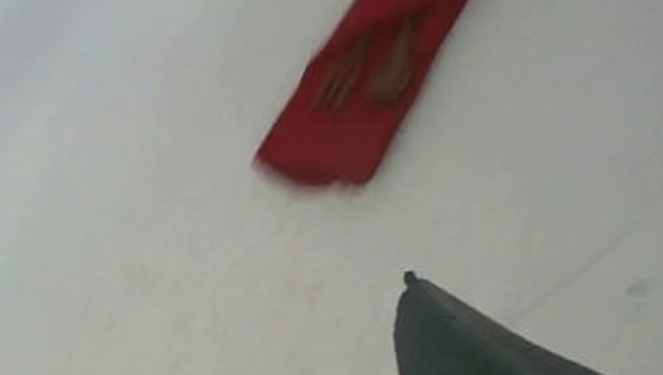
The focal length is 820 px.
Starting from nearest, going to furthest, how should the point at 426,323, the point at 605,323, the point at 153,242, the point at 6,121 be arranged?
the point at 426,323 < the point at 605,323 < the point at 153,242 < the point at 6,121

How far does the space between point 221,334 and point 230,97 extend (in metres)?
0.202

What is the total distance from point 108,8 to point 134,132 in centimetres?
15.5

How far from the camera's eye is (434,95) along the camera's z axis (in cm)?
60.9

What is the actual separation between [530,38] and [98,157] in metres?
0.358

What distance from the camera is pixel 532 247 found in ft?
1.772

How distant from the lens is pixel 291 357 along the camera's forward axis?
0.557m

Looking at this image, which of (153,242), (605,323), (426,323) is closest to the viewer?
(426,323)

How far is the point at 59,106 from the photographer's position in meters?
0.731

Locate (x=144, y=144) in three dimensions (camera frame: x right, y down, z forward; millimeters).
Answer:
(-160, -37, 678)

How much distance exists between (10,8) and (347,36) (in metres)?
0.401

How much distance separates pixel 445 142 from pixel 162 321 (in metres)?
0.243

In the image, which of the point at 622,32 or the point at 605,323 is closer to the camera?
the point at 605,323

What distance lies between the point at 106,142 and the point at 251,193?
15.8 cm

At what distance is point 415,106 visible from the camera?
60.9 cm

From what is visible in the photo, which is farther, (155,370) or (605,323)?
(155,370)

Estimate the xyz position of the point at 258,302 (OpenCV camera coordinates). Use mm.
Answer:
(-53, 82, 582)

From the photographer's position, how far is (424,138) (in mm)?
597

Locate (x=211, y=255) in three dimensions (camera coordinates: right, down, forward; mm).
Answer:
(-92, 52, 611)

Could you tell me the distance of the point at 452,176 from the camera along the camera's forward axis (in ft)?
1.895

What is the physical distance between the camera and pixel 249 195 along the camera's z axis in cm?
62.4

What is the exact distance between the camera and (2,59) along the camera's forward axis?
789 millimetres

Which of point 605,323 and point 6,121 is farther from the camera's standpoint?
point 6,121
